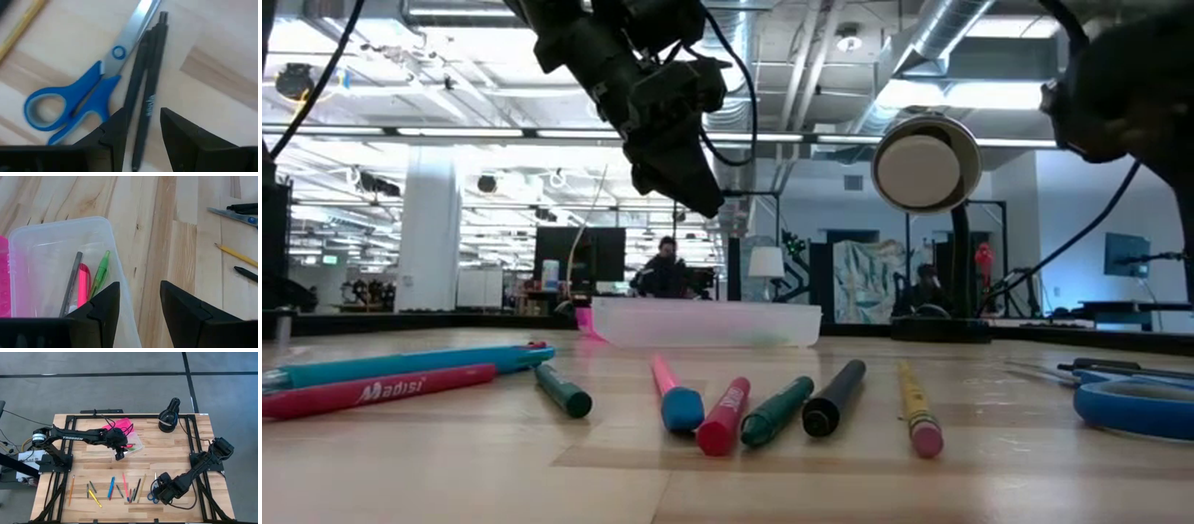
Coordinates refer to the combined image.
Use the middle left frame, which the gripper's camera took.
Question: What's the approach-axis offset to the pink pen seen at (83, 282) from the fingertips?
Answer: ~95 millimeters

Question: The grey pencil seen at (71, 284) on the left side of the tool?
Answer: Yes

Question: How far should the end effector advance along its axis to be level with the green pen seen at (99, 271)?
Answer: ~109 millimeters

